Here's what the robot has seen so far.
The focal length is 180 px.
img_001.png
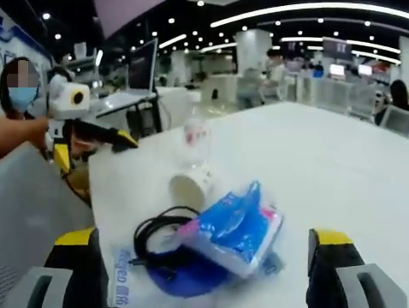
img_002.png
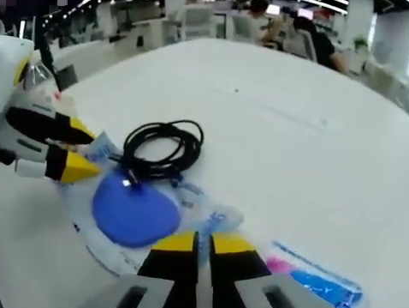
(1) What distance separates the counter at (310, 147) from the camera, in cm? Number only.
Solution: 24.8
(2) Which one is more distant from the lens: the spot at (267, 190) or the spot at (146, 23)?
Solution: spot at (146, 23)
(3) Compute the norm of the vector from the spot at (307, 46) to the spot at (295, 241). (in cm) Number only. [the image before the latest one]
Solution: 603.6
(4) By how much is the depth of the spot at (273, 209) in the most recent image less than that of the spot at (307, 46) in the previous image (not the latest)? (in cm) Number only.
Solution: 401.0
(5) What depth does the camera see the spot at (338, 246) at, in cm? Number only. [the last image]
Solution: 14.0
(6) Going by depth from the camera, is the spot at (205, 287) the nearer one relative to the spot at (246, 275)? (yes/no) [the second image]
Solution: no
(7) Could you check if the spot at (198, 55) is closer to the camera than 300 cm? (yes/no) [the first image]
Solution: no
